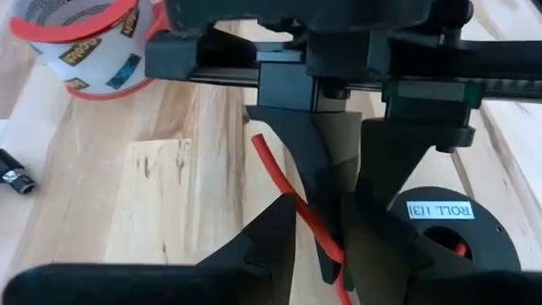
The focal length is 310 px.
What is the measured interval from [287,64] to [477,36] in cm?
24.7

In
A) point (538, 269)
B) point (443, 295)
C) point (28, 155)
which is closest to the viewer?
point (443, 295)

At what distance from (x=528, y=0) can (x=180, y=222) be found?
37.4 centimetres

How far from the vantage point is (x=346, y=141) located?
4.96 inches

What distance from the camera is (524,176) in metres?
0.194

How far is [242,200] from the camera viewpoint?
0.191m

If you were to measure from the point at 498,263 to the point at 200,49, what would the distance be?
0.154 m

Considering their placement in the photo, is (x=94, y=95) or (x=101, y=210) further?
(x=94, y=95)

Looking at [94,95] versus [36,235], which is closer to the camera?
[36,235]

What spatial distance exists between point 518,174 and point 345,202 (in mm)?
175

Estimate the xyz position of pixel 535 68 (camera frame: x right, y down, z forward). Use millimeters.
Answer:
(74, -23, 82)

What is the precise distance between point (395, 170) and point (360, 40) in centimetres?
4.3

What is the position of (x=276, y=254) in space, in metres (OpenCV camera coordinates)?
(0.001, 0.021, 0.062)

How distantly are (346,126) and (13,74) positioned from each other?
0.269 meters

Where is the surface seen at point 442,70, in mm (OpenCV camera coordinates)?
(54, -26, 93)

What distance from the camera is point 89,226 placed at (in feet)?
0.605

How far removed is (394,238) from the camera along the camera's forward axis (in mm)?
66

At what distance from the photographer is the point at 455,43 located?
0.094m

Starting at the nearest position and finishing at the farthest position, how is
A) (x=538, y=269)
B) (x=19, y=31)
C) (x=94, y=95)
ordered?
(x=538, y=269), (x=19, y=31), (x=94, y=95)

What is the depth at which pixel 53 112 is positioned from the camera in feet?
0.749

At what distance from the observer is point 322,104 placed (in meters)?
0.109

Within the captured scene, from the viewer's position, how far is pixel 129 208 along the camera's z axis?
0.190 metres

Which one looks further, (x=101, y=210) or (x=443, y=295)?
(x=101, y=210)
